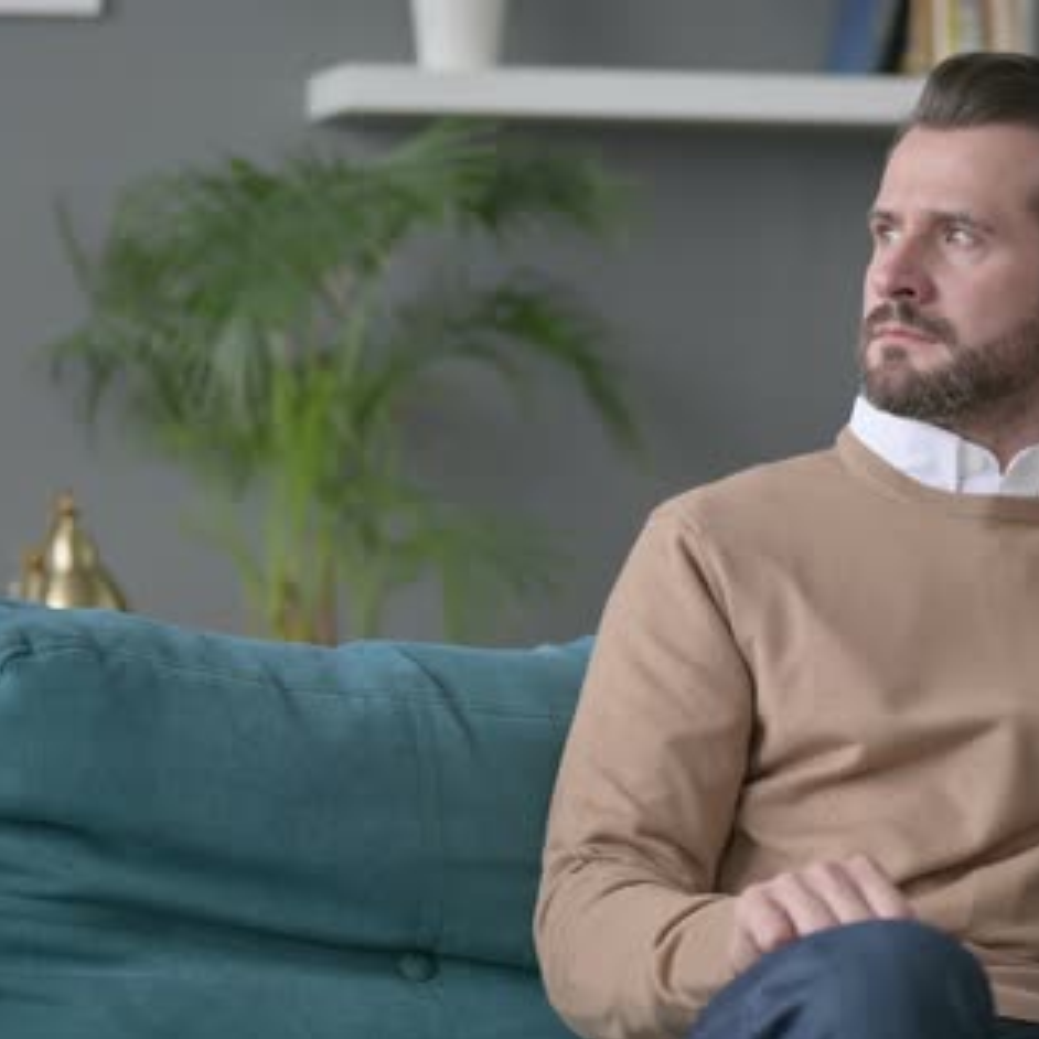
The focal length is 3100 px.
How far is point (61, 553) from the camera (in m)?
3.379
